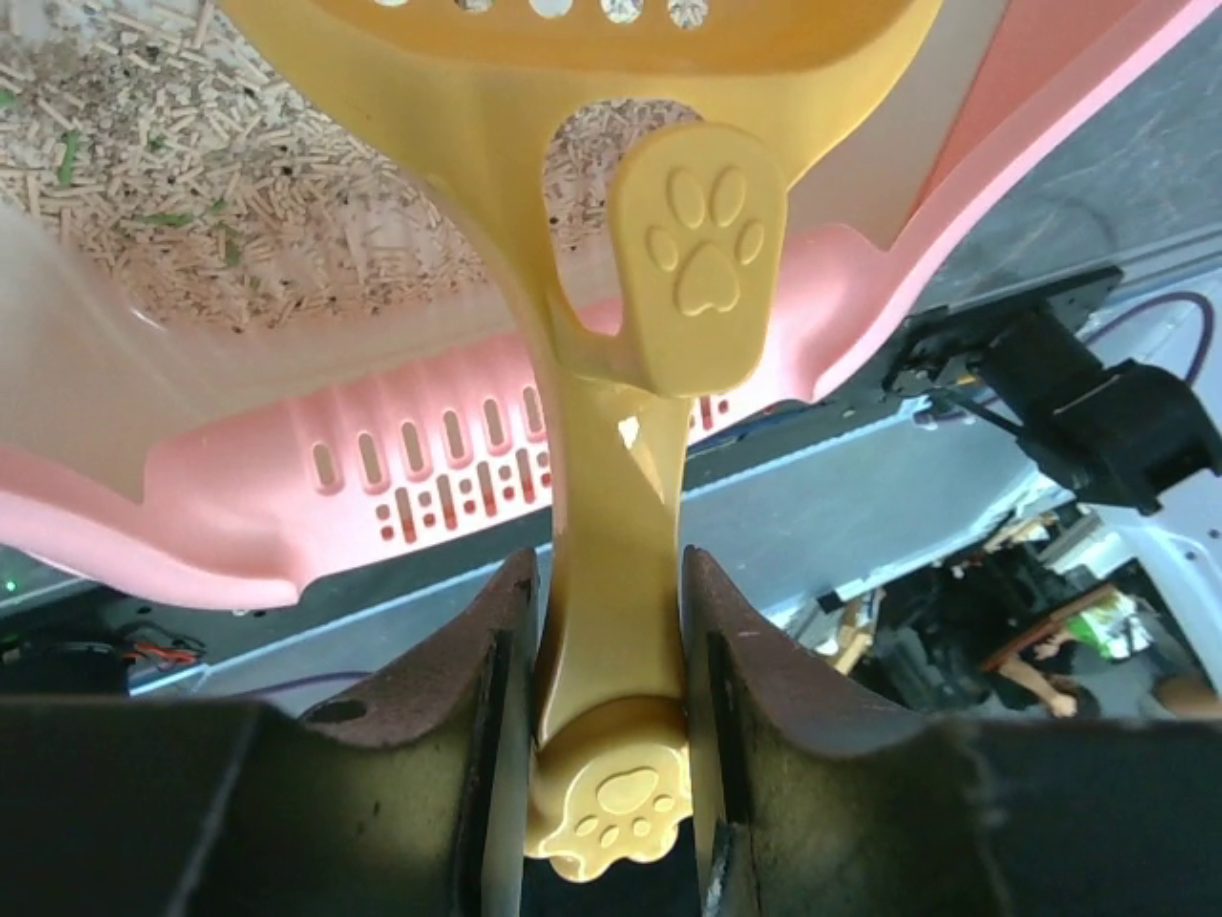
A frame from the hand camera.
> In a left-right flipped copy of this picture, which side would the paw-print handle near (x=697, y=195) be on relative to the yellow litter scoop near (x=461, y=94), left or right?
left
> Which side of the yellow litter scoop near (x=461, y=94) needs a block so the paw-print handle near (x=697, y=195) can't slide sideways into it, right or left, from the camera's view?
right
